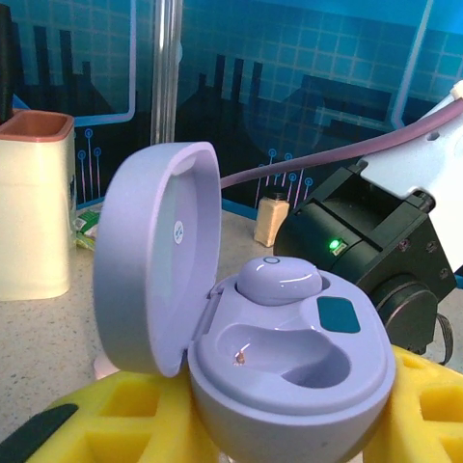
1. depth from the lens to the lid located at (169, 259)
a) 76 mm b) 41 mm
a
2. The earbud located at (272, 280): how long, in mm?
20 mm
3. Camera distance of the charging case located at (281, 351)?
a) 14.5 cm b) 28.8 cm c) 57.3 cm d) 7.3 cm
d
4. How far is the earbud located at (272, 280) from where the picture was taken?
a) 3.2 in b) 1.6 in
a
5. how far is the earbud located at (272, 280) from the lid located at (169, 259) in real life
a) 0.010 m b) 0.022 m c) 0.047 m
b
